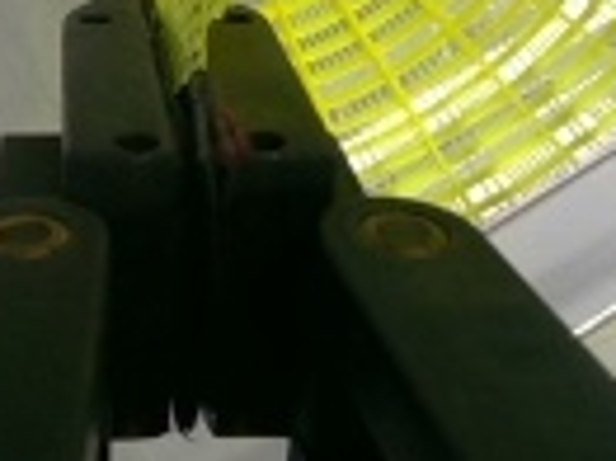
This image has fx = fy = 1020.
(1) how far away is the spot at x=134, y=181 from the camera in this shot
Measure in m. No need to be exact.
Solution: 0.08 m
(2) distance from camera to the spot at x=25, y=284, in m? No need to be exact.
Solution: 0.07 m
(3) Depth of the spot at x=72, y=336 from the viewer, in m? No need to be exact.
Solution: 0.07 m
